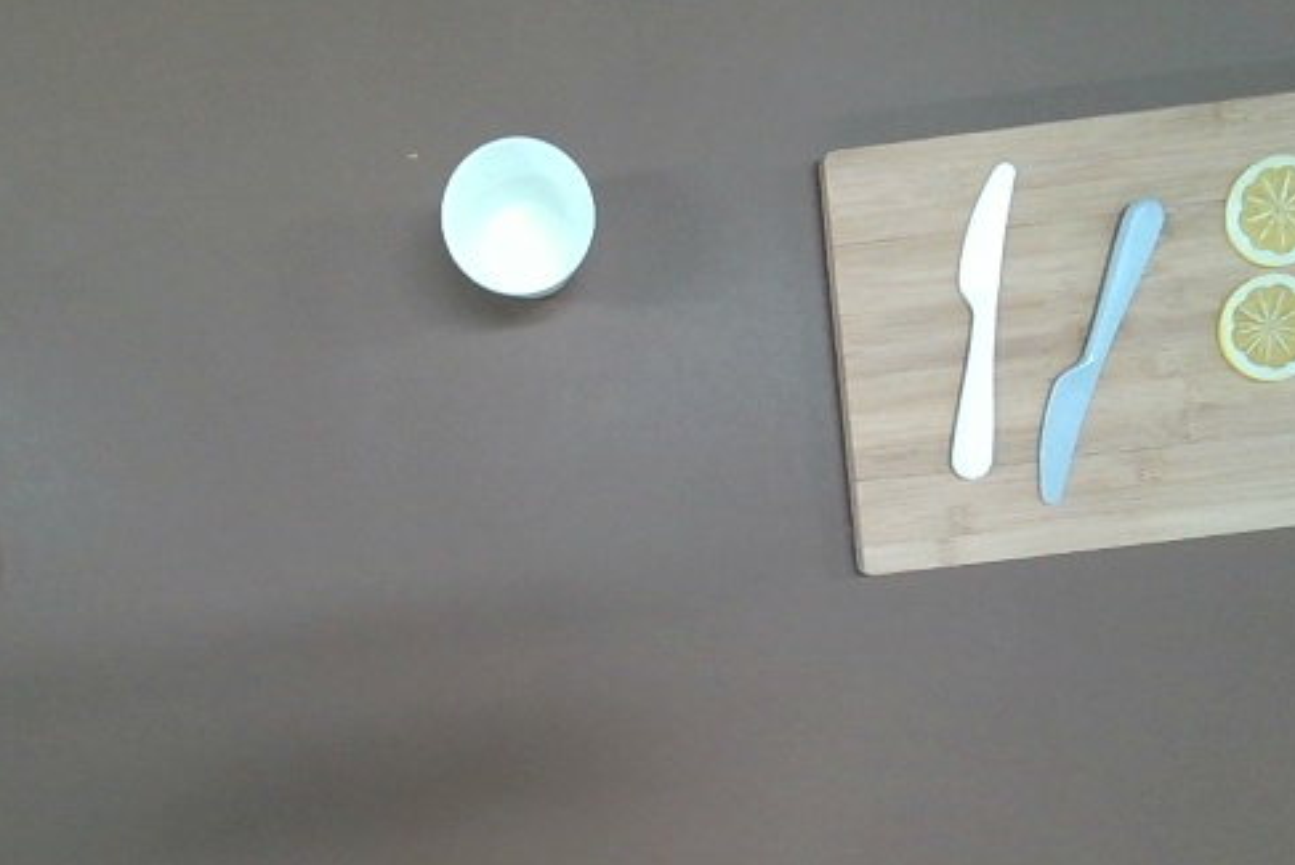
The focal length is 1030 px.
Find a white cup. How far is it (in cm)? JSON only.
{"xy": [519, 203], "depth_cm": 57.0}
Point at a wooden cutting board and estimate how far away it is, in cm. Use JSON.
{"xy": [1192, 451], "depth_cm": 58.2}
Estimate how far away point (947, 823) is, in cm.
62.0
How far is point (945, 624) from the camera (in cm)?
60.8
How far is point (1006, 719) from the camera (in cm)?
61.3
